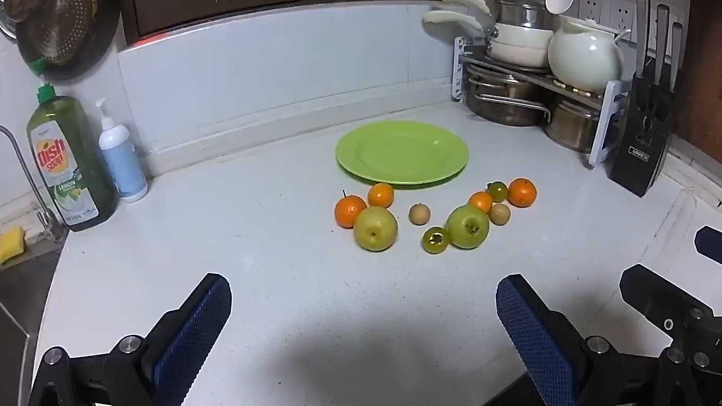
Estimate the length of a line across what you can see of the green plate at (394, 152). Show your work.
Physical size ≈ 21.9 cm
Edges: (335, 152), (468, 152)
Apparent size = 468 − 335 = 133 px
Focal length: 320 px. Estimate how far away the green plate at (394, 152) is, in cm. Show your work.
Distance = focal length × physical size ÷ apparent size = 320 × 21.9 ÷ 133 = 52.7 cm
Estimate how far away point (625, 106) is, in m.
0.446
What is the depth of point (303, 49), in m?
0.573
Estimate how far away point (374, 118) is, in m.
0.700
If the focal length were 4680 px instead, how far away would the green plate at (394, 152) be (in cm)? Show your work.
Distance = focal length × physical size ÷ apparent size = 4680 × 21.9 ÷ 133 = 770.6 cm
